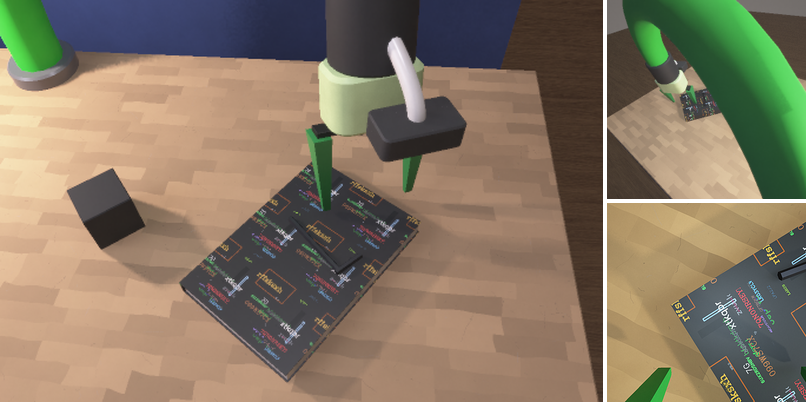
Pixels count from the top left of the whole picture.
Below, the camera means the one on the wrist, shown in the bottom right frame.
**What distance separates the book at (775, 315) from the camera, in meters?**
about 0.117 meters

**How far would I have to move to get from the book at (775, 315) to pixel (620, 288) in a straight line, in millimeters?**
about 111 millimeters

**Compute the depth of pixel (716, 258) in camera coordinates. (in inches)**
about 5.4 inches

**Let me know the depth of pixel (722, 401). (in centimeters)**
about 13.1 centimeters

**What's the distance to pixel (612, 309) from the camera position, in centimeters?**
about 13.4 centimeters

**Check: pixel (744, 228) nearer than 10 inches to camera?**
yes

